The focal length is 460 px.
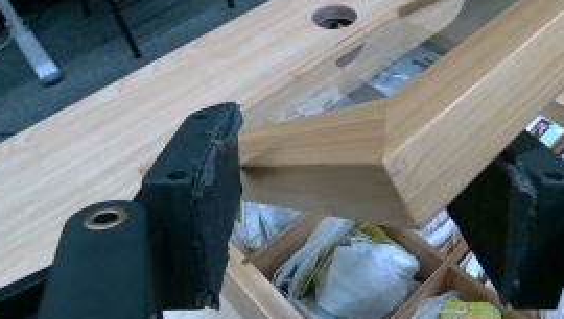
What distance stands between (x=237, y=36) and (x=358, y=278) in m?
0.347

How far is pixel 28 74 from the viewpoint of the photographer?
170.7 cm

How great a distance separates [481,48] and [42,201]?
1.200ft

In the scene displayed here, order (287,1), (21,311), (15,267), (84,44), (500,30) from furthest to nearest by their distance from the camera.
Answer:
(84,44) > (287,1) > (15,267) > (500,30) > (21,311)

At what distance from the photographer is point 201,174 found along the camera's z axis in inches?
3.33

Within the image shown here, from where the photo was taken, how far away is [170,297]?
0.086m

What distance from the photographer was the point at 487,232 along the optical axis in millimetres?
91

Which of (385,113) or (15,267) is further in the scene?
(15,267)

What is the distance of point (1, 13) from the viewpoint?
1887mm

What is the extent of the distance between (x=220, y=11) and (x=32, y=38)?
720 millimetres

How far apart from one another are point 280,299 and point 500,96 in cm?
15.5

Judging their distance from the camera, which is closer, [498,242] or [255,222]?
[498,242]

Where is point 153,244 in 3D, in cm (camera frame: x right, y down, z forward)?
(-2.2, 1.5, 8.1)

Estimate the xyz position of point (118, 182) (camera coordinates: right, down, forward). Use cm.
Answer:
(-13.1, 1.8, 37.4)

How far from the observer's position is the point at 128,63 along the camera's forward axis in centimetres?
168.3

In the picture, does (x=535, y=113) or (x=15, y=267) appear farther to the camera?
(x=15, y=267)

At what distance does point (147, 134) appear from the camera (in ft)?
1.342

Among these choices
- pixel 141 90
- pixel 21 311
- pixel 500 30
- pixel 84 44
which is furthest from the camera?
pixel 84 44

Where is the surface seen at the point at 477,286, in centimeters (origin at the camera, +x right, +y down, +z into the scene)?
(8.9, 5.8, 20.2)

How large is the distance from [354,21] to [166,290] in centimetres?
45.5

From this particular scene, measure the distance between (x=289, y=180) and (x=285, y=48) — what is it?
0.386 meters

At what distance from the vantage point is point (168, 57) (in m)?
0.485

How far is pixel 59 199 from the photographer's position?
370mm
